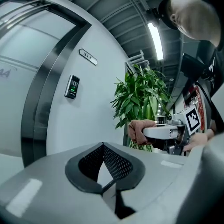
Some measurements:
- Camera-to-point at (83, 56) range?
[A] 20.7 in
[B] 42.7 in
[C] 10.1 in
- A
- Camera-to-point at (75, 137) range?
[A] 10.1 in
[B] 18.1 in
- B
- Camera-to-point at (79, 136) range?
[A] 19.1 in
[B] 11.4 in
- A
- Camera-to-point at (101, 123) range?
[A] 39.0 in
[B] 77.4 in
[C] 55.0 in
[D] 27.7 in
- D
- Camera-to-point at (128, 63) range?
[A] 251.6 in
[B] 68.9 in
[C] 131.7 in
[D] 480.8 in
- B
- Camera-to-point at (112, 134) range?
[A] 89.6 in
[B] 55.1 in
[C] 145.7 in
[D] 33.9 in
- D
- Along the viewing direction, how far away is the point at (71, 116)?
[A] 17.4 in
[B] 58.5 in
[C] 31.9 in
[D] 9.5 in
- A
